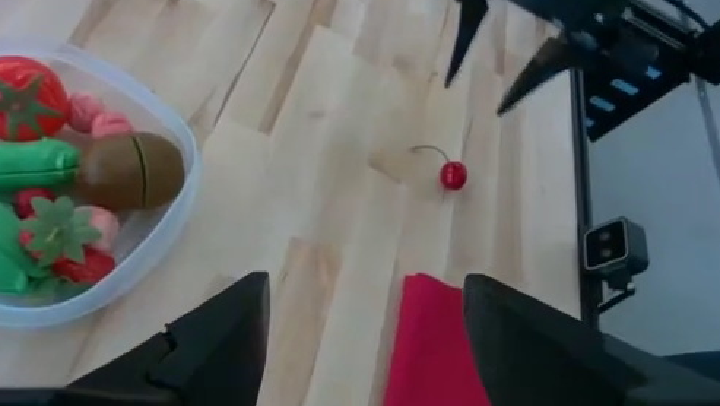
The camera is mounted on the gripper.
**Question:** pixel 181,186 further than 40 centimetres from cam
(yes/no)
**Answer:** No.

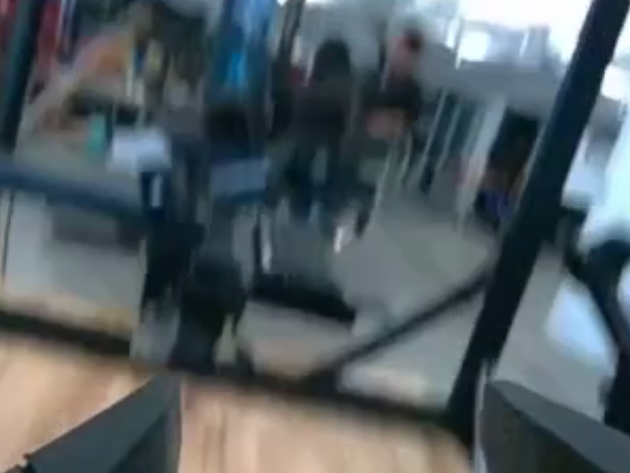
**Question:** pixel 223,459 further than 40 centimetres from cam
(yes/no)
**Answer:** Yes.

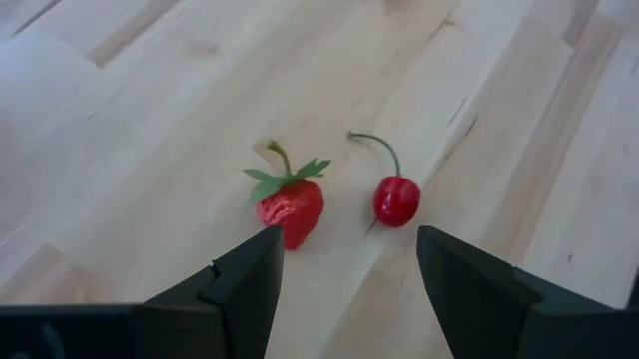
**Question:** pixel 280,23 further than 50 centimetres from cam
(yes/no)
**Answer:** No.

